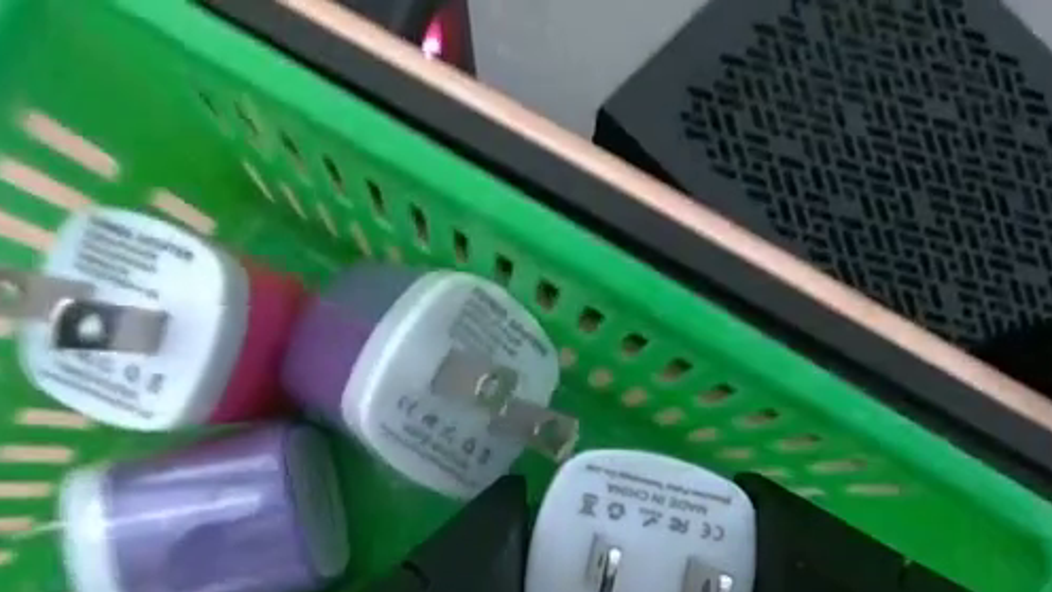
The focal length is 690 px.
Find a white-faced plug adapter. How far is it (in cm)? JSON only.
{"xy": [643, 556], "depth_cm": 8.5}
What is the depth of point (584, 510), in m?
0.09
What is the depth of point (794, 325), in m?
0.13
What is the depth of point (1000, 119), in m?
0.46
